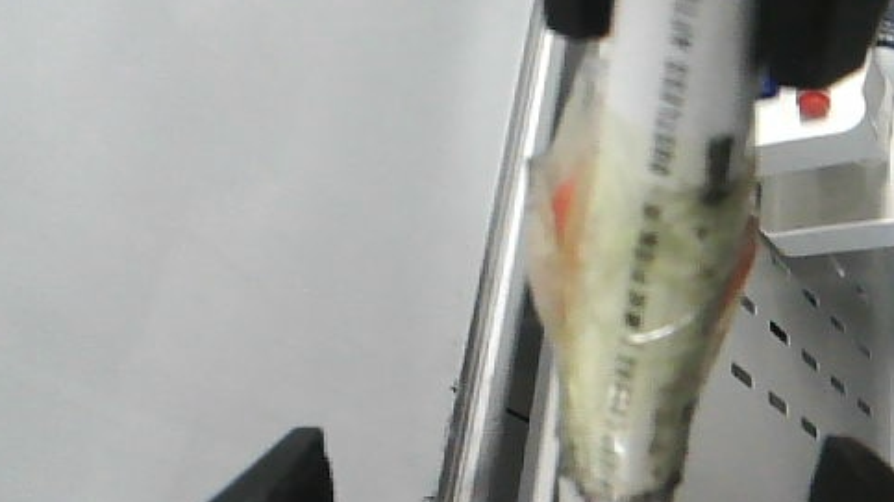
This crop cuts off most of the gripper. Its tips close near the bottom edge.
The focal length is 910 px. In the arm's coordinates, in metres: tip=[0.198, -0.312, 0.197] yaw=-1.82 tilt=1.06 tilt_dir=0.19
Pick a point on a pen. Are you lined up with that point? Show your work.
Pen: pixel (654, 276)
Going straight down, the gripper lands at: (568, 497)
Gap right in the image ≈ 0.028 m
Gap up in the image ≈ 0.011 m
Image right, in the arm's axes = (cos(yaw), sin(yaw)) = (cos(-1.82), sin(-1.82)) = (-0.247, -0.969)
Image up, in the arm's axes = (-sin(yaw), cos(yaw)) = (0.969, -0.247)
Move = gap right × image right + gap up × image up = 0.028 × (-0.247, -0.969) + 0.011 × (0.969, -0.247) = (0.004, -0.030) m
Goal = tip + move = (0.198, -0.312) + (0.004, -0.030) = (0.202, -0.342) m
Length of the move = √(0.004² + (-0.030)²) = 0.030 m
Lined up (within 0.02 m)? 0.030 ≥ 0.02, so no
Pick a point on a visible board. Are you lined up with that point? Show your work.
Visible board: pixel (221, 162)
Going straight down, the gripper lands at: (568, 497)
Gap right in the image ≈ -0.103 m
Gap up in the image ≈ 0.098 m
Image right, in the arm's axes = (cos(yaw), sin(yaw)) = (cos(-1.82), sin(-1.82)) = (-0.247, -0.969)
Image up, in the arm's axes = (-sin(yaw), cos(yaw)) = (0.969, -0.247)
Move = gap right × image right + gap up × image up = -0.103 × (-0.247, -0.969) + 0.098 × (0.969, -0.247) = (0.120, 0.076) m
Goal = tip + move = (0.198, -0.312) + (0.120, 0.076) = (0.318, -0.236) m
Length of the move = √(0.120² + 0.076²) = 0.142 m
Lined up (within 0.02 m)? 0.142 ≥ 0.02, so no
